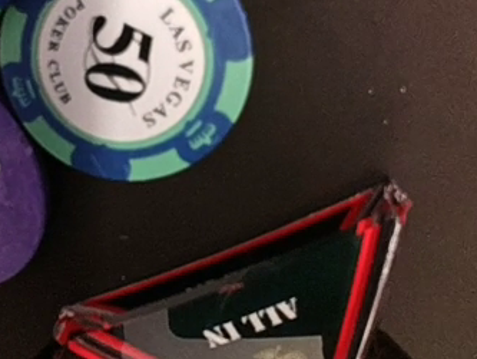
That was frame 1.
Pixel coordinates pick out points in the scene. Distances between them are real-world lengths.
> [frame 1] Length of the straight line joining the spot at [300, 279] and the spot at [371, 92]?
3.3 centimetres.
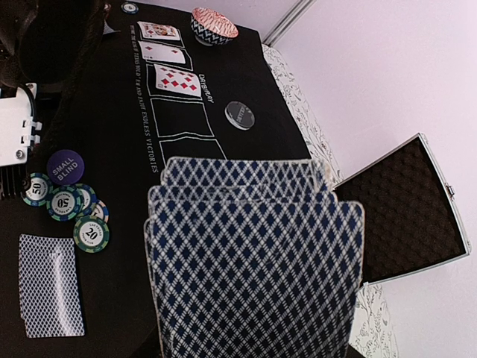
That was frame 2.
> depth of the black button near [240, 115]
45.7 centimetres.
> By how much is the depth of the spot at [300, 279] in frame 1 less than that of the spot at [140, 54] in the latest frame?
30.4 centimetres.
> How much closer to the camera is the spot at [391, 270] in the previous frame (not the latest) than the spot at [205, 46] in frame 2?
41.9 centimetres.
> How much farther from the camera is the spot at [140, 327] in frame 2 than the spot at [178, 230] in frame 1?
13.2 centimetres.
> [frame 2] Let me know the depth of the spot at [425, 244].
32.5 centimetres.
